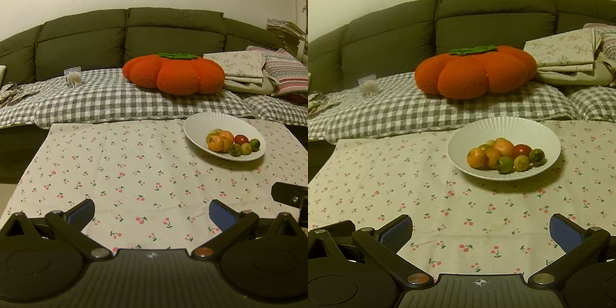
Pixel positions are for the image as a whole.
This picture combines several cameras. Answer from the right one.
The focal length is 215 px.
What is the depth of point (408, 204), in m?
0.344
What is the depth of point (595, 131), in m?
0.453
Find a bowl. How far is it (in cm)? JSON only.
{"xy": [504, 127], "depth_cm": 46.5}
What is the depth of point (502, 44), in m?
0.854
